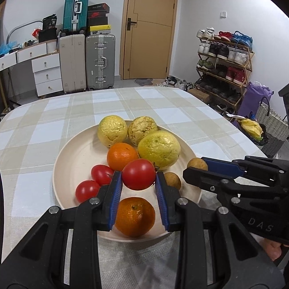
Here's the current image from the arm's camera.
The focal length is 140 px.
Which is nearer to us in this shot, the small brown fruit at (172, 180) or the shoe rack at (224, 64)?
the small brown fruit

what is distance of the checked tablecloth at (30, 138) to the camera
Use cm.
approximately 24.2 centimeters

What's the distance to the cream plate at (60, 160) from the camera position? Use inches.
approximately 6.9 inches

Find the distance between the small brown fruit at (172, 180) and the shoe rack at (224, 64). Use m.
approximately 1.897 meters

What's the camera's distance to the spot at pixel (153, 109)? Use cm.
approximately 39.3 centimeters

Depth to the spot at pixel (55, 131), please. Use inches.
approximately 10.8 inches

